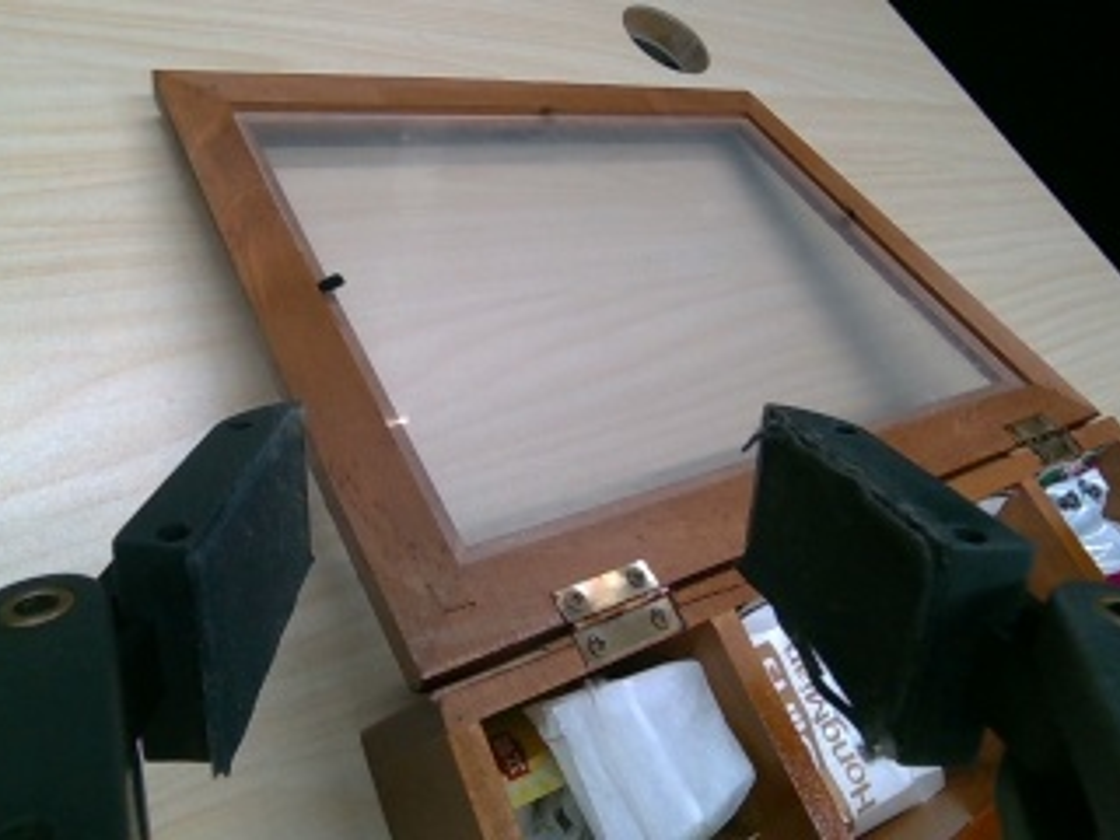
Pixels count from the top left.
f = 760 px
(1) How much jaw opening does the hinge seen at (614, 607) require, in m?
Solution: 0.015 m or so.
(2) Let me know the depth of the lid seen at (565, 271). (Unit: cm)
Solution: Estimated at 26.6 cm.
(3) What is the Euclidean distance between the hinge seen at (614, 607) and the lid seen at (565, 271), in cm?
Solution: Estimated: 14.7 cm.
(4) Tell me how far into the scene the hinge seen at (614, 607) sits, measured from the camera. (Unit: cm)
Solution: 14.9 cm or so.
